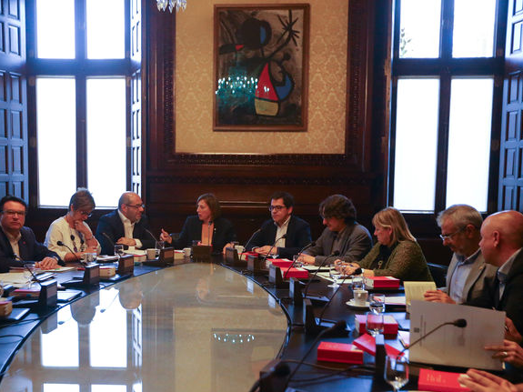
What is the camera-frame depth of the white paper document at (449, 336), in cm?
211.7
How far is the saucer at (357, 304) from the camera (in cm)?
322.7
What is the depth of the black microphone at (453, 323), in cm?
208.6
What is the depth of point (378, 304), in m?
2.701
